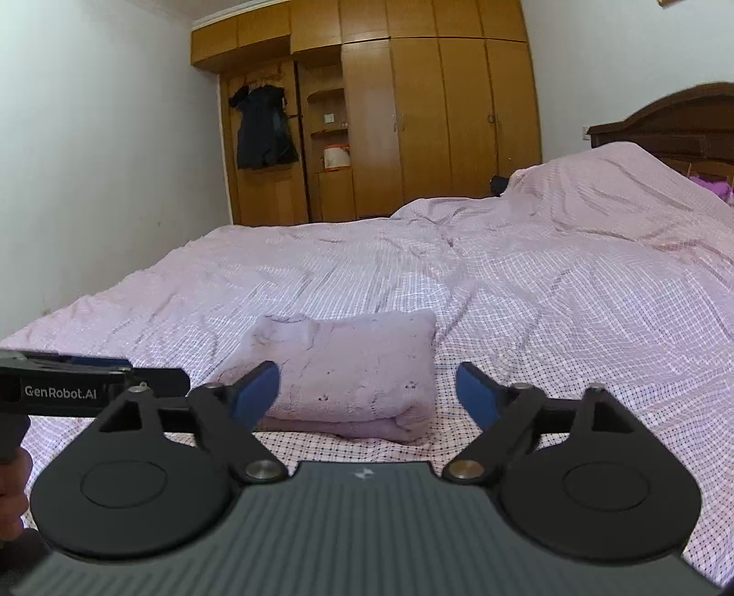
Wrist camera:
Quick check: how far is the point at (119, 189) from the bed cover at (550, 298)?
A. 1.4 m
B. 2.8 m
B
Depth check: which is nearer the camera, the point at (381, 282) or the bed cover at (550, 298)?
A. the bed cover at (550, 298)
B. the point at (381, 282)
A
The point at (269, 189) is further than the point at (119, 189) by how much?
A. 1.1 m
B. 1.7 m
B
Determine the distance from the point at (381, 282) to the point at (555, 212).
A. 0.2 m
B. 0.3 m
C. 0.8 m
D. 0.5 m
C
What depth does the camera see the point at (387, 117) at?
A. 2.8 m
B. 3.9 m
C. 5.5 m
A
